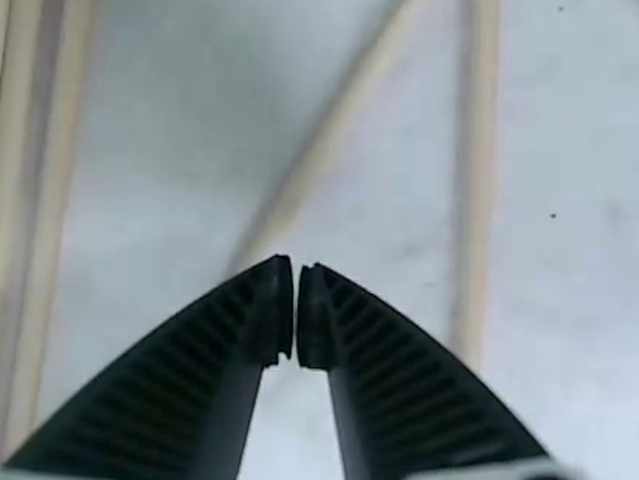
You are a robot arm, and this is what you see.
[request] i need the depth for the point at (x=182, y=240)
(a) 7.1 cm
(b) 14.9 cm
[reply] (b)
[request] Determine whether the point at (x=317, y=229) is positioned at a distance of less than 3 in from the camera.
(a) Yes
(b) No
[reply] (b)
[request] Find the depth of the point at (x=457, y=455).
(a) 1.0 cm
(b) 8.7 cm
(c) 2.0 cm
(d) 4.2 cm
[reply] (b)
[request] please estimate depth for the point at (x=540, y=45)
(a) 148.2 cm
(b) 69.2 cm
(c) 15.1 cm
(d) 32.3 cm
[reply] (c)
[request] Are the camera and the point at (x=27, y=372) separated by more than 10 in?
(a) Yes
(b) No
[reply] (b)
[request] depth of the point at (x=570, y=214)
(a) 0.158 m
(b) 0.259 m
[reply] (a)
